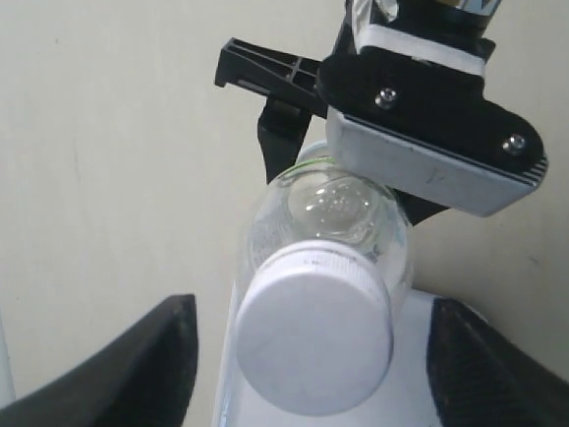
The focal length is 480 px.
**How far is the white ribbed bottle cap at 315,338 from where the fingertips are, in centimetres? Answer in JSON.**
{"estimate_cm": 1.0}

